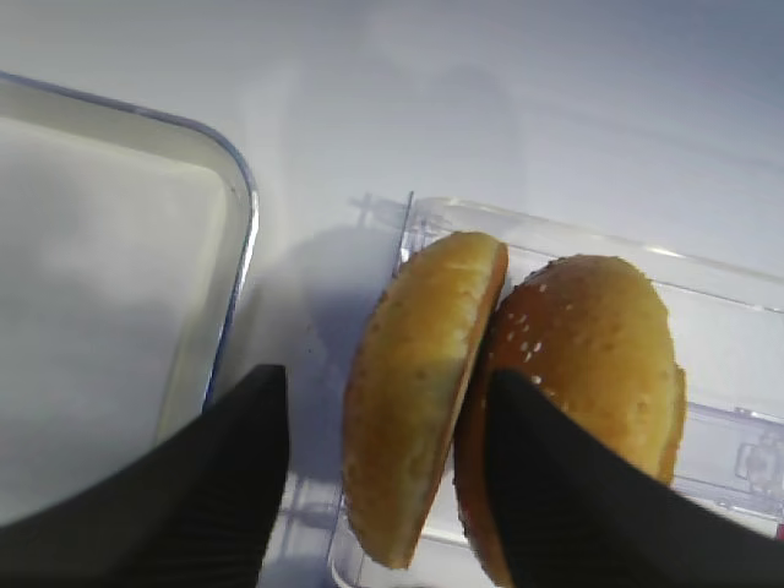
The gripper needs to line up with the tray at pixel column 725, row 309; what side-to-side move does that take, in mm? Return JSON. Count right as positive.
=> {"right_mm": 130}
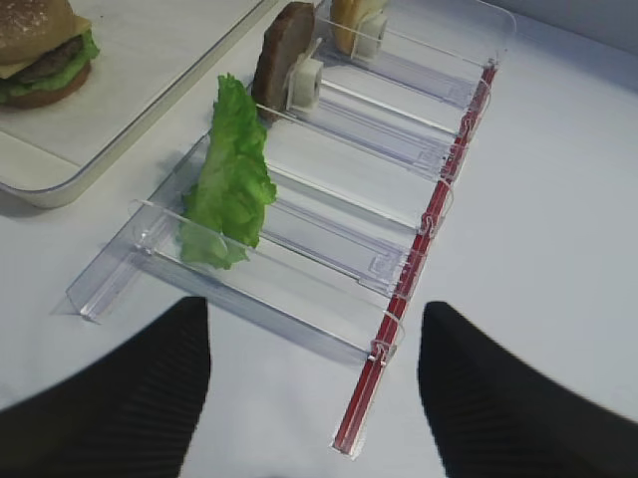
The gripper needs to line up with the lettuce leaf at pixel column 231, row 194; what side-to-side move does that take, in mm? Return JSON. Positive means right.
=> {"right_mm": -50}
